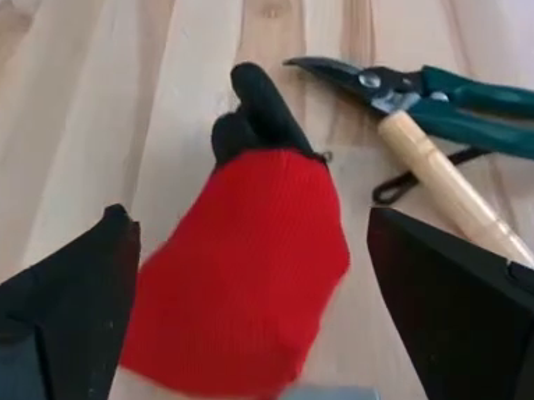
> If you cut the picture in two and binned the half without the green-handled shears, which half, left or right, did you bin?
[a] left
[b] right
a
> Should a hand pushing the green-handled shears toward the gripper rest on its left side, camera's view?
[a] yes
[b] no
b
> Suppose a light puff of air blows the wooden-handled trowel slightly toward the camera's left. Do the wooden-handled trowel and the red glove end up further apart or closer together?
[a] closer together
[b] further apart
a
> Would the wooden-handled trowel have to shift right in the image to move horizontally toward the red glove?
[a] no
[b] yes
a
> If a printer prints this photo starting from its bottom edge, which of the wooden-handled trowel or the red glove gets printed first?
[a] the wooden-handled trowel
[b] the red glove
b
